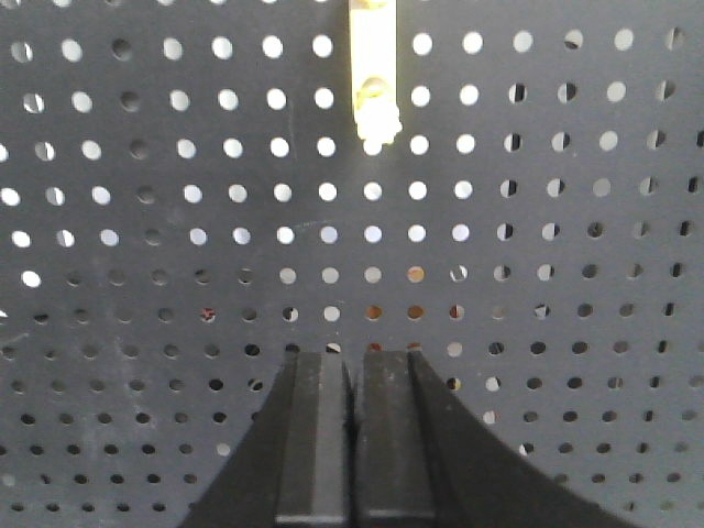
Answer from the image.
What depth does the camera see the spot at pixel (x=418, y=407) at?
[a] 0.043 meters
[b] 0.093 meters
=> [b] 0.093 meters
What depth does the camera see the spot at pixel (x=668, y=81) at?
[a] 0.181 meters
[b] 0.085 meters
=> [a] 0.181 meters
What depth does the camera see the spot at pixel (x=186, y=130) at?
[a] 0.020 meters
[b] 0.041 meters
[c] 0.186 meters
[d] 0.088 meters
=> [c] 0.186 meters
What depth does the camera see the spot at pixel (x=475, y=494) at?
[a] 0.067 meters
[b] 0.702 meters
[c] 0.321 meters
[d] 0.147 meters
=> [a] 0.067 meters
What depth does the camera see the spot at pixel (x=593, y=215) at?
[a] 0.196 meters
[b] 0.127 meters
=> [a] 0.196 meters
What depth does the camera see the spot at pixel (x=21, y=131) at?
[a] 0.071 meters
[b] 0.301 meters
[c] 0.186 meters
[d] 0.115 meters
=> [c] 0.186 meters
